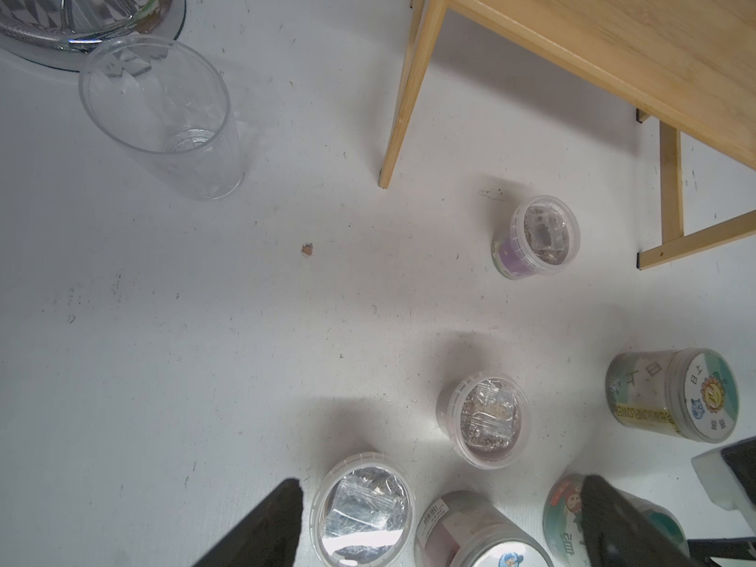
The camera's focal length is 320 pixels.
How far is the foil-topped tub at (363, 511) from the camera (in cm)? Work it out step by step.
Actual size ≈ 6.9 cm
Edges: (314, 509), (415, 509)
Size in pixels = 415 - 314 = 101 px
Depth = focal length * actual size / size in pixels = 320 * 6.9 / 101 = 21.9 cm
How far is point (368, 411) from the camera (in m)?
0.282
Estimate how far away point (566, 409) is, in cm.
34.9
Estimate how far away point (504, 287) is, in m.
0.347
